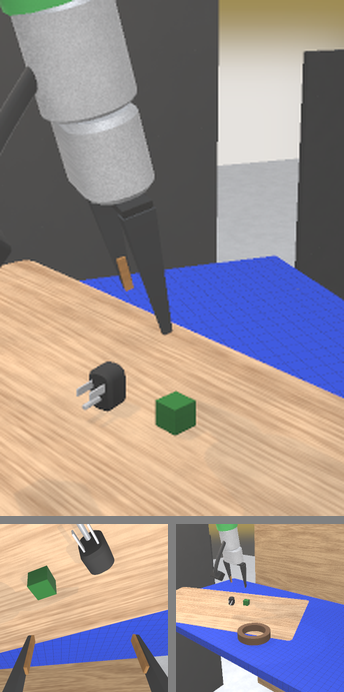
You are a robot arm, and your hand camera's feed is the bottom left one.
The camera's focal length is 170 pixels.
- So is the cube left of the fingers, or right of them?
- Left.
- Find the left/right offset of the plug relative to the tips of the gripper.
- Right by 9 millimeters.
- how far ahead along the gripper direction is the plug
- About 47 millimeters.
